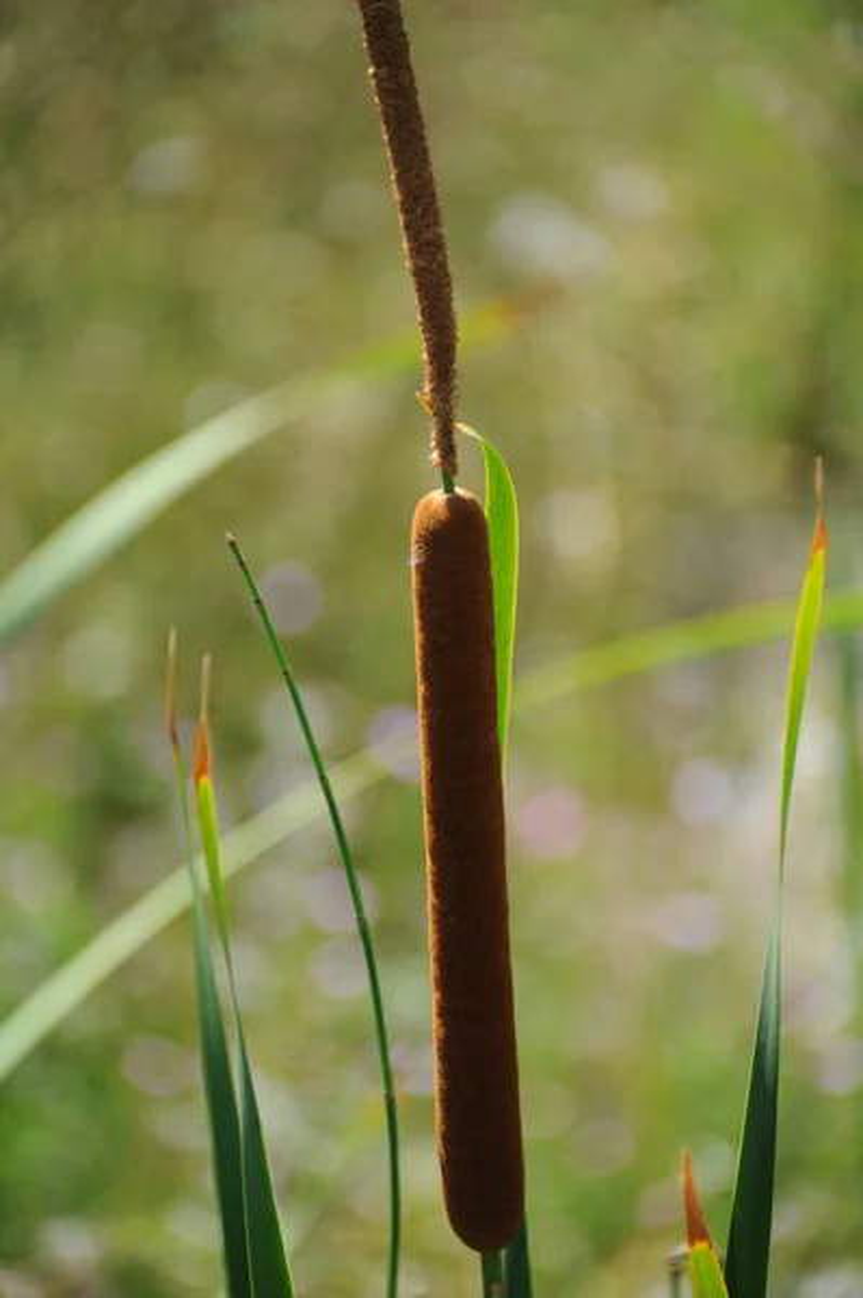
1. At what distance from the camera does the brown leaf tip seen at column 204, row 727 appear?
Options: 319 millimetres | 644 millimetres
644 millimetres
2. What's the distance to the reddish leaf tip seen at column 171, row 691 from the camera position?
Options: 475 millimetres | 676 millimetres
676 millimetres
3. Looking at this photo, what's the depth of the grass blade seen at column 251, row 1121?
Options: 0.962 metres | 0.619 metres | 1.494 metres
0.619 metres
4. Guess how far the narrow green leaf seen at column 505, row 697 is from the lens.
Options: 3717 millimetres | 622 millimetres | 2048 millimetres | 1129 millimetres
622 millimetres
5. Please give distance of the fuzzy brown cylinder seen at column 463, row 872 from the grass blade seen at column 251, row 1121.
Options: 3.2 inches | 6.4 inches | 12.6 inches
3.2 inches
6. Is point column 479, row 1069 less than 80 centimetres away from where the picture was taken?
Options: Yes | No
Yes
